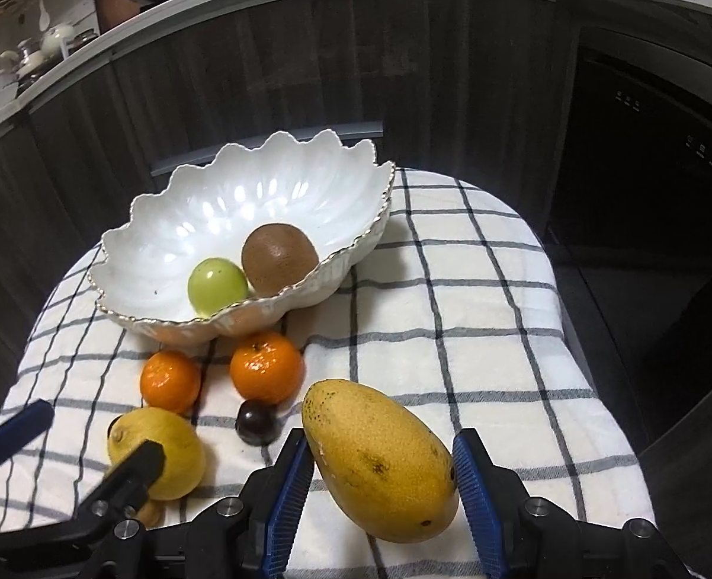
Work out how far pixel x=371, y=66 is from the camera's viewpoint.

649 mm

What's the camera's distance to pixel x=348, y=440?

91 mm

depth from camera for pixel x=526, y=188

812 mm

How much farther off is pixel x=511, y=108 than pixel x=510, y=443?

490 mm

